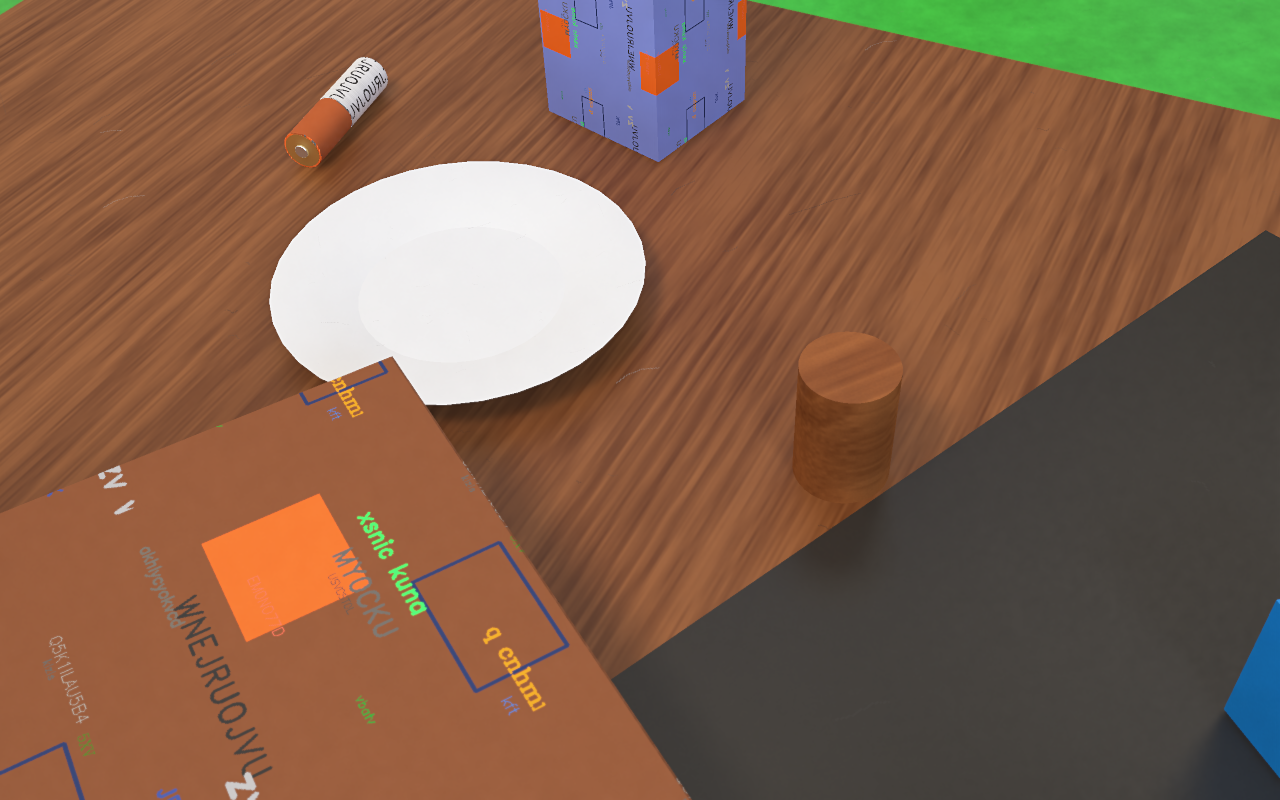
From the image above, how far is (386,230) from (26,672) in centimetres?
25.5

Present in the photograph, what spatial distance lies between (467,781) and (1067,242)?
0.347 metres

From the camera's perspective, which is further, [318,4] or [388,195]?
[318,4]

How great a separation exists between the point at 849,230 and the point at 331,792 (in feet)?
1.080

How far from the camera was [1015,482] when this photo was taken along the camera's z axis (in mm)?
471

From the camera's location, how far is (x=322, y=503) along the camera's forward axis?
40.5cm

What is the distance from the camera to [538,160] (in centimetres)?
61.4

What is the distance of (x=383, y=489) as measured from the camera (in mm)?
408

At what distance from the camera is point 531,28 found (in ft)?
2.279

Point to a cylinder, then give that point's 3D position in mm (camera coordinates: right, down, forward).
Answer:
(845,416), at (65, 5, 438)

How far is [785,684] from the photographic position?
41.8cm

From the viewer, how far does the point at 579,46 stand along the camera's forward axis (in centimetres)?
59.9

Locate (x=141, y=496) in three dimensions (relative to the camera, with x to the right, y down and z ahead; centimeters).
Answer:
(-14.8, 2.9, 40.9)

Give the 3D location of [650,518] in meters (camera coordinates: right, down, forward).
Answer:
(0.004, 0.040, 0.466)

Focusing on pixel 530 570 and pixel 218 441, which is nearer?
pixel 530 570

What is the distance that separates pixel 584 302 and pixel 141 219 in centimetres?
20.8

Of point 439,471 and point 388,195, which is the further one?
point 388,195

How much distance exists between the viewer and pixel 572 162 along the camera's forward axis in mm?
612
